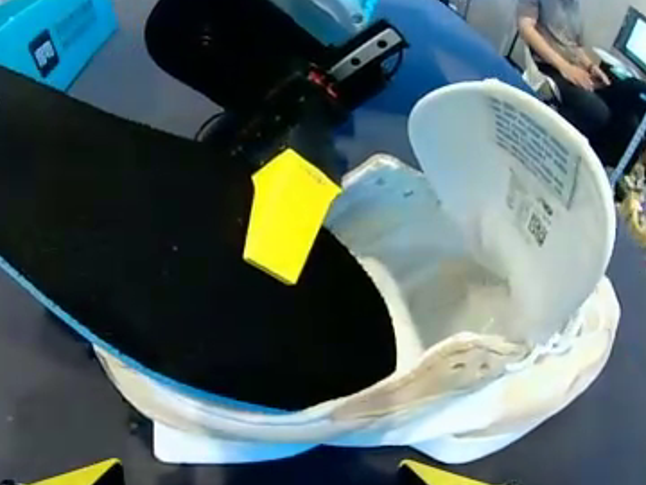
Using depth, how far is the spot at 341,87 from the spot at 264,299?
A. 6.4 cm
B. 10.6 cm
B. 10.6 cm
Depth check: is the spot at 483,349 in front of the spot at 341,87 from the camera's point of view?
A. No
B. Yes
B. Yes
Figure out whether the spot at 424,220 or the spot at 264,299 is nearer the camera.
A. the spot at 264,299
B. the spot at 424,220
A. the spot at 264,299
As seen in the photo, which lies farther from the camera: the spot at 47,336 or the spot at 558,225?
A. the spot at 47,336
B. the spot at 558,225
A. the spot at 47,336
